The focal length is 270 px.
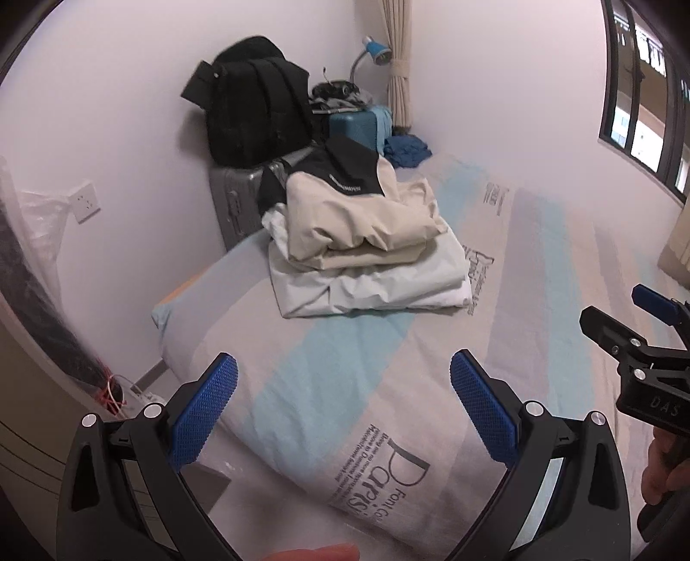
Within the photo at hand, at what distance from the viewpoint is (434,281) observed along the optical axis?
0.407 m

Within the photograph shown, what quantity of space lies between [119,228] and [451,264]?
0.855 meters

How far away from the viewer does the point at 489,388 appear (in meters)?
0.080

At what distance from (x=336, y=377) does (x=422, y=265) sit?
0.729 feet

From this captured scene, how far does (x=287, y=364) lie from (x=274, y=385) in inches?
1.50

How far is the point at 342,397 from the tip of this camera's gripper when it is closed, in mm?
235

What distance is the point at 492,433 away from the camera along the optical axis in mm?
69

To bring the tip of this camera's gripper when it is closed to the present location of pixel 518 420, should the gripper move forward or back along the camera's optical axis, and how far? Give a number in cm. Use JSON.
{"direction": "back", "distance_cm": 6.8}

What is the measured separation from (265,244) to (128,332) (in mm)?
648

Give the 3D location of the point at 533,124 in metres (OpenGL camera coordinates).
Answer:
(0.826, 0.701, -0.760)

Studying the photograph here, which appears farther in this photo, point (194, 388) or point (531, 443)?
point (194, 388)

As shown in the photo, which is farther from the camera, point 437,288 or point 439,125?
point 439,125

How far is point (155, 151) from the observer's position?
0.550 meters

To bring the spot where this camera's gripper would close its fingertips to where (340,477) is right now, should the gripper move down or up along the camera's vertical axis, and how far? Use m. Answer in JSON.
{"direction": "down", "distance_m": 0.201}

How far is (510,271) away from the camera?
555 millimetres

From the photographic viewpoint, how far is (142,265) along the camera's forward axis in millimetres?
672

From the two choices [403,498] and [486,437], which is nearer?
[486,437]

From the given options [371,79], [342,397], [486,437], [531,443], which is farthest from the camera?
[371,79]

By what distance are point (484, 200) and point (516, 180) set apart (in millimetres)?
353

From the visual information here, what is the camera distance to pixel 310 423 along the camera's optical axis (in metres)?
0.311

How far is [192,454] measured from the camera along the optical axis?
0.213 ft

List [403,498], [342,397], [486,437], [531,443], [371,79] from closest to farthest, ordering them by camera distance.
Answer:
1. [531,443]
2. [486,437]
3. [403,498]
4. [342,397]
5. [371,79]

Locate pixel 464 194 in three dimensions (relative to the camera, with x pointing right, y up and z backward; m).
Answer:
(0.442, 0.335, -0.855)

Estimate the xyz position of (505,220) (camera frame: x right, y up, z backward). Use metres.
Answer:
(0.537, 0.217, -0.739)

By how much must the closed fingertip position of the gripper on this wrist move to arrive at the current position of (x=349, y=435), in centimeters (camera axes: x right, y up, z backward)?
(0.9, -15.2, -16.5)

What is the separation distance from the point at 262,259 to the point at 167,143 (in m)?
0.511

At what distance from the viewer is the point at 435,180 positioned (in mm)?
930
